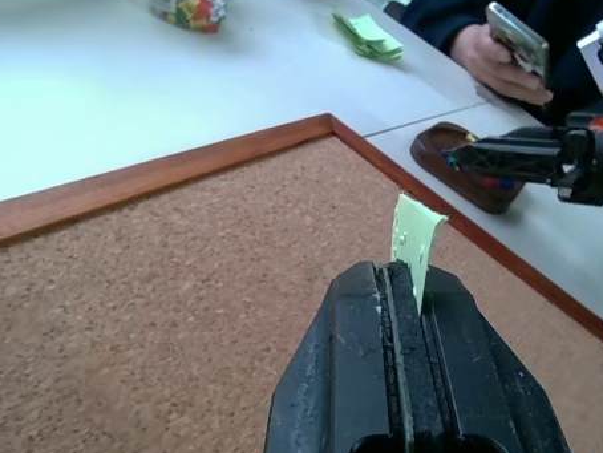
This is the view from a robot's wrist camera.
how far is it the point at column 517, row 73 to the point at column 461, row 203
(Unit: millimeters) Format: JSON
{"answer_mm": 257}
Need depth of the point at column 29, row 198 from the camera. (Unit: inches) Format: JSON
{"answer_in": 8.4}
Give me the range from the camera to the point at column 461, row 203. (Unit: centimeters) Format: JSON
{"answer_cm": 36.2}
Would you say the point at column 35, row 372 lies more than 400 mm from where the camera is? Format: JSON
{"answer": false}
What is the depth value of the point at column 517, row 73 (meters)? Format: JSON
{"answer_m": 0.539}
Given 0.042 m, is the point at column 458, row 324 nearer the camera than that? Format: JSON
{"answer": false}
